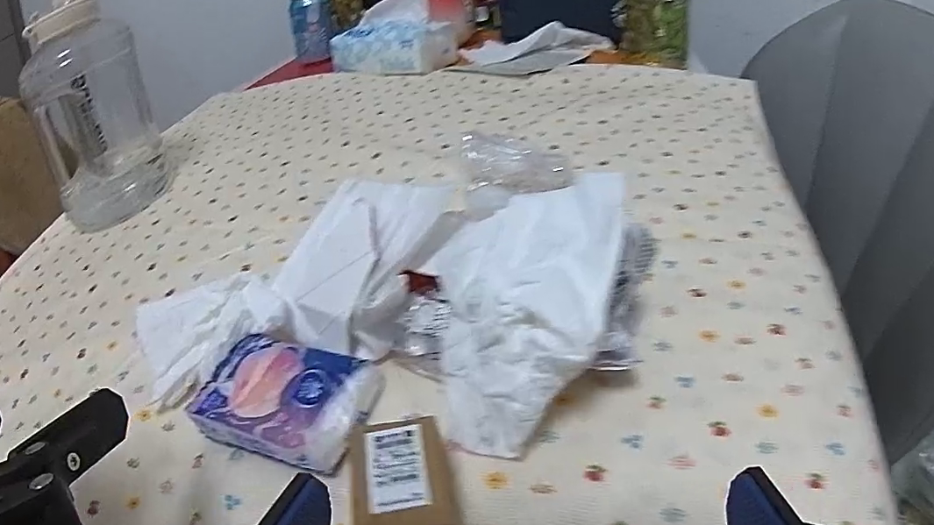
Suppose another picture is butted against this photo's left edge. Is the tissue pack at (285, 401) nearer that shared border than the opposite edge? yes
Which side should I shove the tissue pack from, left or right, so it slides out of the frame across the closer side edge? right
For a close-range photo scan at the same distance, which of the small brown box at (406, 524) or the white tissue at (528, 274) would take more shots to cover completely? the white tissue
